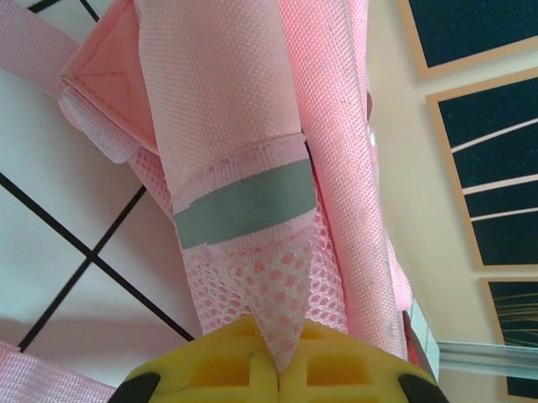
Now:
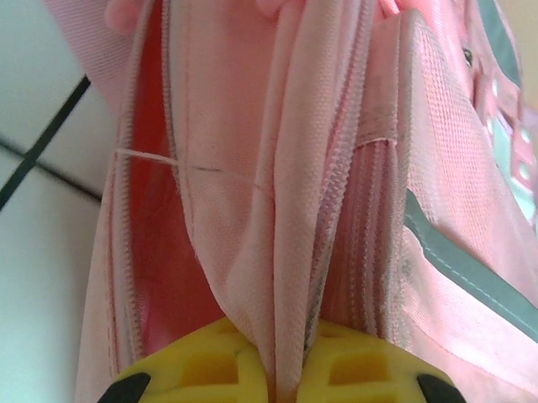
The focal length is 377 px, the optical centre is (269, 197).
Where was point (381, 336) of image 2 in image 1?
moved
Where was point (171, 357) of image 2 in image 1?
on the gripper
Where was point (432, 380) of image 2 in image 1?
on the gripper
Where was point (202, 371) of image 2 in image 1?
on the gripper
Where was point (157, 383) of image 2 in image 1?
on the gripper
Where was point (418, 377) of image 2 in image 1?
on the gripper
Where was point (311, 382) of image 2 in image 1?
on the gripper
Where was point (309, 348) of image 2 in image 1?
on the gripper
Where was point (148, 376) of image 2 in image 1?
on the gripper
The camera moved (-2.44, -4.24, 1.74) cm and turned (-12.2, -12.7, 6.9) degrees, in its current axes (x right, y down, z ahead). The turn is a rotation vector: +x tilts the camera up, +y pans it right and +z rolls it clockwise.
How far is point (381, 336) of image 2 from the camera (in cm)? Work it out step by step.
Same point in image 1: it moved, so can't triangulate
Depth by eye ≈ 7.9 cm
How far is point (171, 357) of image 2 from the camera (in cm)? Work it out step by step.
Same point in image 1: it moves with the camera, so can't triangulate
Depth by eye ≈ 6.9 cm
